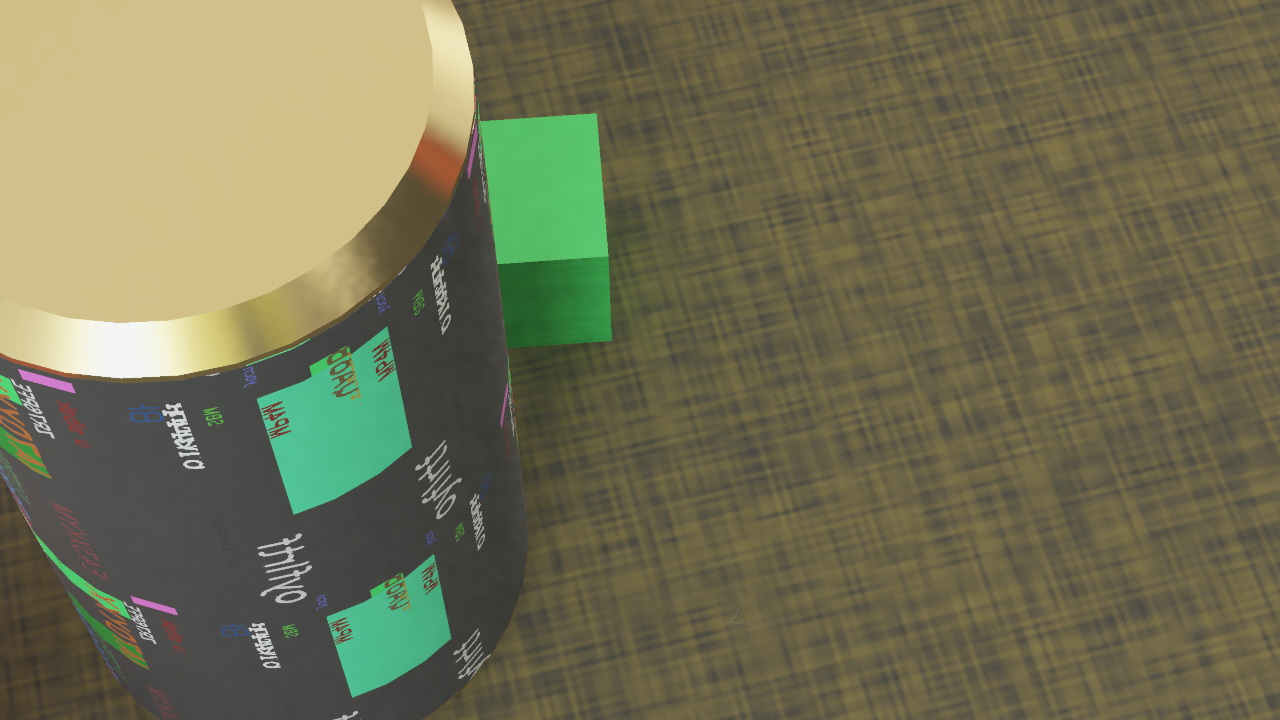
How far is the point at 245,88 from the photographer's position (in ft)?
0.818

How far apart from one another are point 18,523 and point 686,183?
0.386 feet

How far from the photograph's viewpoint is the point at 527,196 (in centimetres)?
35.7

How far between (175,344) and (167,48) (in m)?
0.035

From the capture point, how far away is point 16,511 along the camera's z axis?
14.21 inches

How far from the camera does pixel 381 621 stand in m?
0.305

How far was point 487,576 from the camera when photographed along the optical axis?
324 millimetres

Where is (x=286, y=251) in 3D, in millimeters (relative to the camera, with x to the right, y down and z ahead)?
(-35, -11, 240)

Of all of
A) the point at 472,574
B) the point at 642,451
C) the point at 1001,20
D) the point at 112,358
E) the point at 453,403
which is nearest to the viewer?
the point at 112,358

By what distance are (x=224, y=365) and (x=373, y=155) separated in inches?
1.05

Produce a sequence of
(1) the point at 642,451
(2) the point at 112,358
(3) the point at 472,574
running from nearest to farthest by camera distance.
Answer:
(2) the point at 112,358, (3) the point at 472,574, (1) the point at 642,451

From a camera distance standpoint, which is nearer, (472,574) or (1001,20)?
(472,574)

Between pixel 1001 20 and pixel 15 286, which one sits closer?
pixel 15 286

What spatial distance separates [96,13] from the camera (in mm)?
254

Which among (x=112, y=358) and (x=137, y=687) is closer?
(x=112, y=358)

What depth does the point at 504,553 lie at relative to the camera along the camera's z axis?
32.8 centimetres

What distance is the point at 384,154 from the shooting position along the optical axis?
0.245 meters

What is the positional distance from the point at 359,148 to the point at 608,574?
0.408 ft

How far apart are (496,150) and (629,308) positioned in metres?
0.035

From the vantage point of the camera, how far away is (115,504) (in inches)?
10.45

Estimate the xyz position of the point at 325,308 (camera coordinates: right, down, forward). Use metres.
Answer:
(-0.032, -0.005, 0.240)

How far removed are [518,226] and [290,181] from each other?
0.112m

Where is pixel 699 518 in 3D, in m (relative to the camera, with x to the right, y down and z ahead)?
(0.009, 0.024, 0.359)
